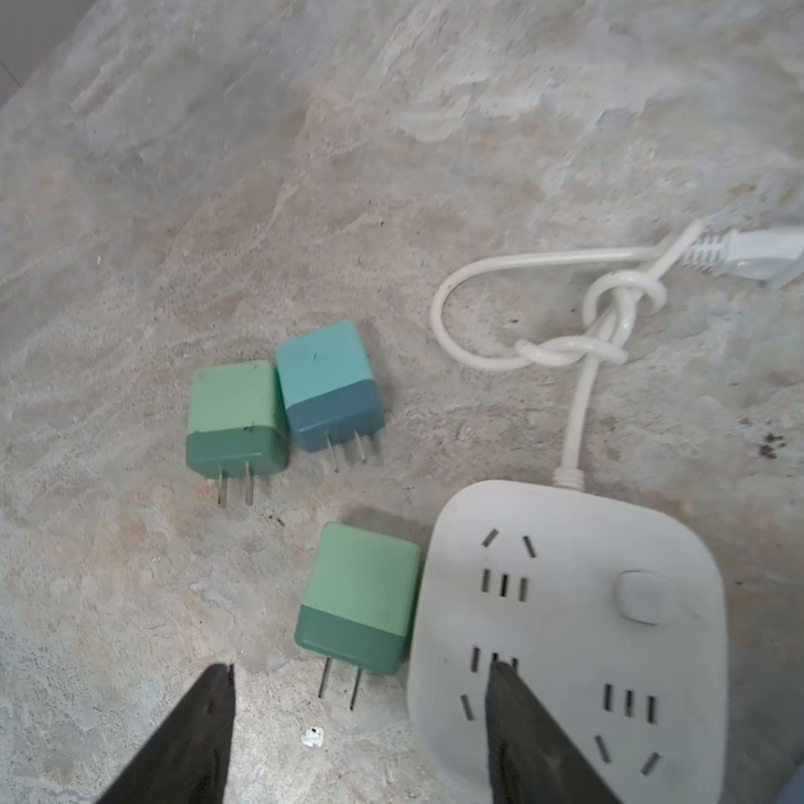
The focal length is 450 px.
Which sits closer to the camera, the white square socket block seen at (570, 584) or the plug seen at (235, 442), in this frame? Of the white square socket block seen at (570, 584) and the plug seen at (235, 442), the lower depth value goes to the white square socket block.
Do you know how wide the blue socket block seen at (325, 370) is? For the blue socket block seen at (325, 370), the width is 41mm.
